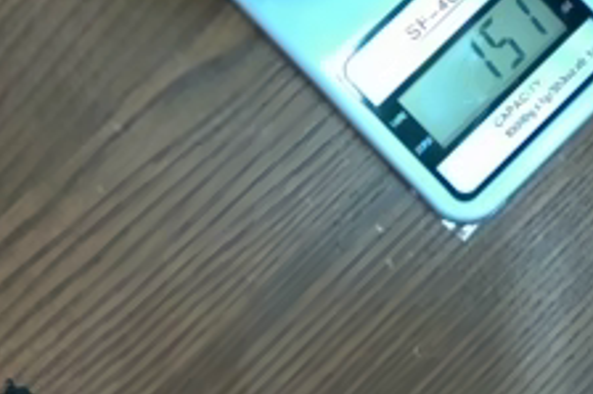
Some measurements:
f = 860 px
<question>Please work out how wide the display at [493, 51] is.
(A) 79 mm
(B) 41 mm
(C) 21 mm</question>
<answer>(C) 21 mm</answer>
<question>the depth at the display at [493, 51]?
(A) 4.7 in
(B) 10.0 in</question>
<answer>(B) 10.0 in</answer>
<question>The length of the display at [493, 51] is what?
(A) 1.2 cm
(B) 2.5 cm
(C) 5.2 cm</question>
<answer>(C) 5.2 cm</answer>
